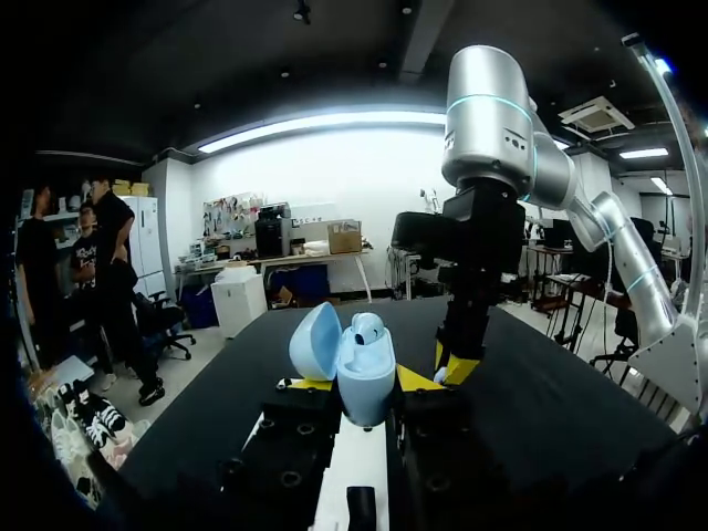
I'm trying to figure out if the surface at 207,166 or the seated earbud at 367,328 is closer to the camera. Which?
seated earbud at 367,328
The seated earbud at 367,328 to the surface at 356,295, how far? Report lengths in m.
3.1
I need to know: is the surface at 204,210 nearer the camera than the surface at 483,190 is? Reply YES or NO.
NO.
